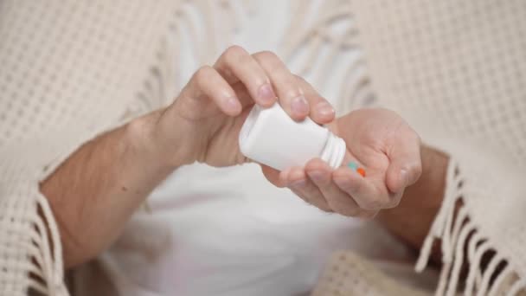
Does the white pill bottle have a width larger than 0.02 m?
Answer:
yes
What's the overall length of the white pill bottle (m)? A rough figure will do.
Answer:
Roughly 0.08 m at its longest.
